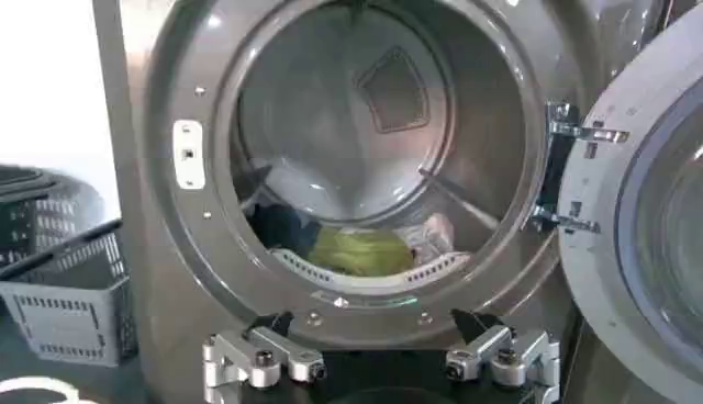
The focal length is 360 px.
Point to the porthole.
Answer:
[653,209]

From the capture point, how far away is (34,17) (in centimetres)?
54.2
